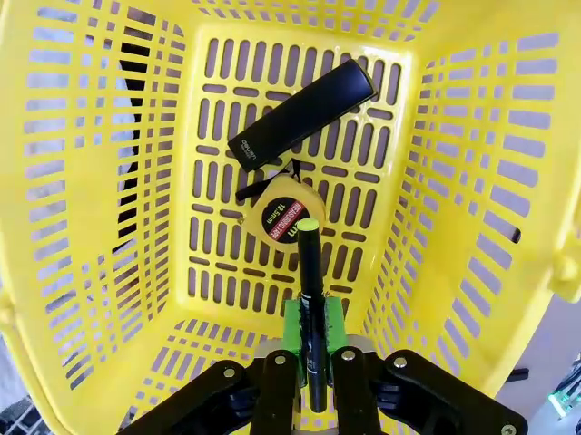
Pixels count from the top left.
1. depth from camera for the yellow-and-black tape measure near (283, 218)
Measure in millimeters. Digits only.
261
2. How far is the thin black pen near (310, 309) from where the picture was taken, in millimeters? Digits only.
137
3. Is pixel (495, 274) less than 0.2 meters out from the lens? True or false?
True
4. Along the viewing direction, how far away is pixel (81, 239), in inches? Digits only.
7.0
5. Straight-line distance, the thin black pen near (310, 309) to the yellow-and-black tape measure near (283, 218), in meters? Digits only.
0.130
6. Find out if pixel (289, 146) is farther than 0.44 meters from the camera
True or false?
False
